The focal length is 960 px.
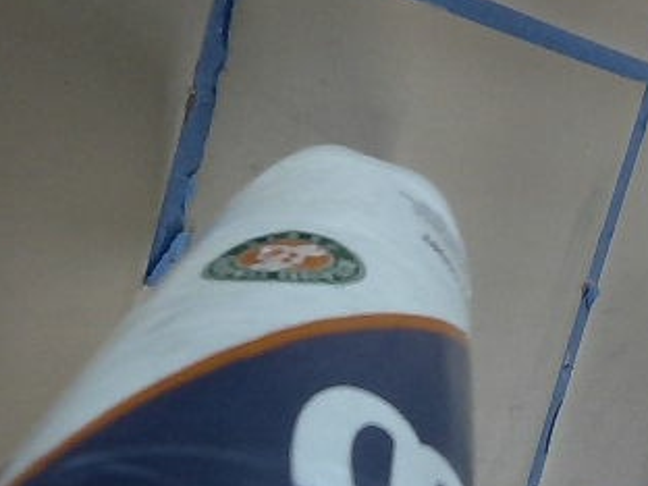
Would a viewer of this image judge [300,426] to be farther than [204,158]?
No

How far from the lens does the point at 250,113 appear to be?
0.315 m

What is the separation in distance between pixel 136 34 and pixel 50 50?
0.085ft

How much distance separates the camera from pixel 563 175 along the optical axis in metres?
0.428

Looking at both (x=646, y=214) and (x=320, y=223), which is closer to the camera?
(x=320, y=223)

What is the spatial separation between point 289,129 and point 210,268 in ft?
0.461

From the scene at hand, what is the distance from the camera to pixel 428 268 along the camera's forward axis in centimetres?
21.7

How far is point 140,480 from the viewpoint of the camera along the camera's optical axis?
12.7cm

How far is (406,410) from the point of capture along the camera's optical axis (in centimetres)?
15.5

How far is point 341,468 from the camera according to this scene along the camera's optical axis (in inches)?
5.23

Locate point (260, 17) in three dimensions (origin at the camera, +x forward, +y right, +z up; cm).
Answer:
(30.5, -2.0, 7.2)

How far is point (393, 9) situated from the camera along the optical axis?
33.8cm

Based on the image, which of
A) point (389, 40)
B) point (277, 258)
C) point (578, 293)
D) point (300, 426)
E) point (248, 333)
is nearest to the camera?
point (300, 426)

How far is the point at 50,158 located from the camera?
0.914 ft

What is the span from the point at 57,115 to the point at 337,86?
100mm

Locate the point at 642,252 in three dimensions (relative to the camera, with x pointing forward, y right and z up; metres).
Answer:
(0.490, 0.166, -0.005)

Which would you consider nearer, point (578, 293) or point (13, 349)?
point (13, 349)

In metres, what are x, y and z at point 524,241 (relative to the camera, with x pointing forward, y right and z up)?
(0.426, 0.090, 0.000)

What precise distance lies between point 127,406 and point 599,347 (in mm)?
385

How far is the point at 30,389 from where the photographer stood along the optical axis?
0.979 feet

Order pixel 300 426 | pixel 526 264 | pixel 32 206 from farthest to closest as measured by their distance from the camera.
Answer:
pixel 526 264, pixel 32 206, pixel 300 426

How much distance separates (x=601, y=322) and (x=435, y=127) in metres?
0.174

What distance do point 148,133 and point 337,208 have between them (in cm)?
9.2
